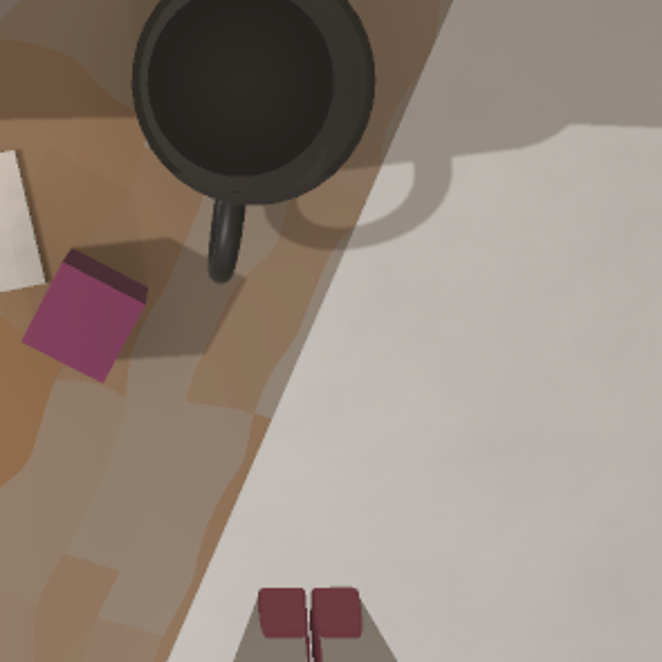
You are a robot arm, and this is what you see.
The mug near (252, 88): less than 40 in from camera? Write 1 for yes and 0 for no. 1
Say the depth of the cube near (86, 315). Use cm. Around 44.8 cm.
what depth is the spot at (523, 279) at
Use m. Approximately 0.511 m.
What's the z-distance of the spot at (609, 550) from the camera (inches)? 21.6 in from the camera.
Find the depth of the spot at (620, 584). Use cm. Looks like 55.3 cm.
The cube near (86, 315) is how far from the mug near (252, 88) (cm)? Close to 12.2 cm.
